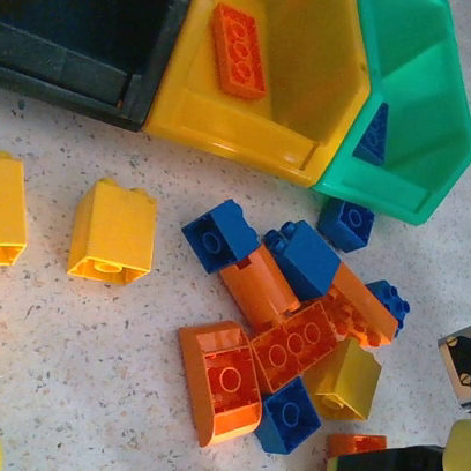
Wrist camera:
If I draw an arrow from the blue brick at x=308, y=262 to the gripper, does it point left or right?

left

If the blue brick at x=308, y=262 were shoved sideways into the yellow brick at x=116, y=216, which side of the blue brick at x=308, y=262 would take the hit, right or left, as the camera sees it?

left

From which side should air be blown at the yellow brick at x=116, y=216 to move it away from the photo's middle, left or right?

right

